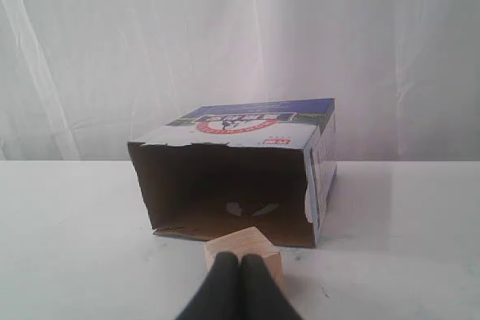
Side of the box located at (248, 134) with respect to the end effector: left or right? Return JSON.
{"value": "right"}
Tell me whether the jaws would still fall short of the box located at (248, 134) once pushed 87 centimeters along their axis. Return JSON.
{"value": false}
